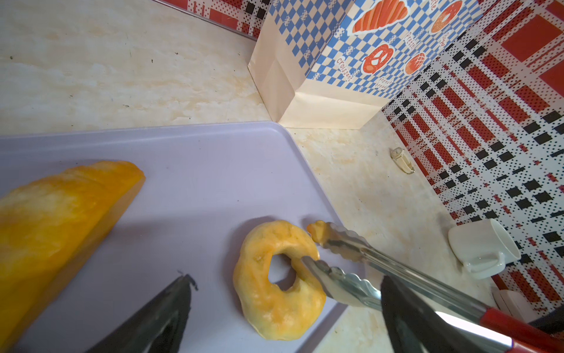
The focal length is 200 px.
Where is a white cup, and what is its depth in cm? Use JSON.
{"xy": [482, 244], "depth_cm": 40.8}
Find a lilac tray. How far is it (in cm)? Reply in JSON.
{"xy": [230, 175], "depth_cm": 25.5}
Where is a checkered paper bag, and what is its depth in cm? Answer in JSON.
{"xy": [339, 54], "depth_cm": 27.2}
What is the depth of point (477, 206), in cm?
55.9
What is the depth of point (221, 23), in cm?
48.6
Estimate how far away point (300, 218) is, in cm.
27.7
